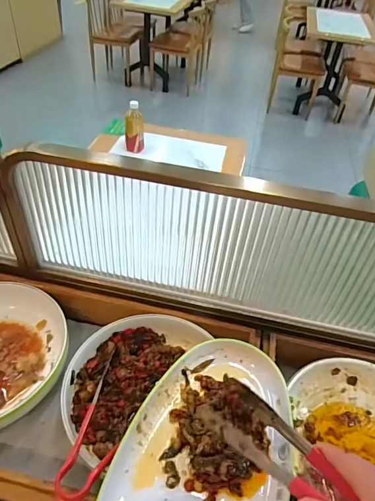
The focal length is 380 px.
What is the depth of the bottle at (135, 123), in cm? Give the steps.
Endpoints: (133, 100), (135, 153)
Physical size ≈ 20.0 cm
Size in pixels = sqrt((135 - 133)^2 + (153 - 100)^2) = 53 px
Depth = focal length * physical size / size in pixels = 380 * 20.0 / 53 = 143.4 cm
